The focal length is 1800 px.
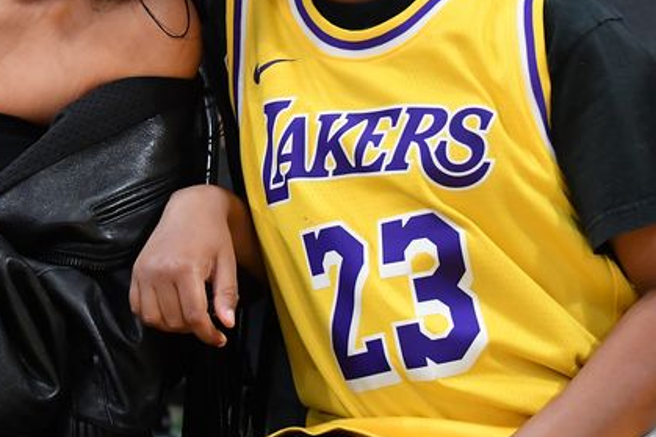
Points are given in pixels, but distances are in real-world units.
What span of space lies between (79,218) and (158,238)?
0.09 meters

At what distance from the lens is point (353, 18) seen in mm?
2011

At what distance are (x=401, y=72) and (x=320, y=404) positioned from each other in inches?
14.6

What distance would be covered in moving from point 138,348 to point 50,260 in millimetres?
136

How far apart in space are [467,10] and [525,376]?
0.40m

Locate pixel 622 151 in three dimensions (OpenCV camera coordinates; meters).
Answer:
(0.29, -0.07, 1.84)

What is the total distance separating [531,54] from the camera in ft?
6.28

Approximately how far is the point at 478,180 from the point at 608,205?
138 mm

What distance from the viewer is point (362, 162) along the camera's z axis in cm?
192

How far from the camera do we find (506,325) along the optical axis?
1.87 meters

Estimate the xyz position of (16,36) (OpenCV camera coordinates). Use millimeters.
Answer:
(-360, -210, 2051)

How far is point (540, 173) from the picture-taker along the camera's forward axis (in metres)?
1.90

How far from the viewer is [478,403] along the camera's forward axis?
186 centimetres

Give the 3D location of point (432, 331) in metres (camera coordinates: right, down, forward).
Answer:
(0.11, 0.12, 1.88)

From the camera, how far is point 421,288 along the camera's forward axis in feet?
6.19

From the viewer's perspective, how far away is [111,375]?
186 centimetres

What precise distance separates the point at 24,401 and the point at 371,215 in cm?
41

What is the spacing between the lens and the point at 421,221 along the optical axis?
1896mm
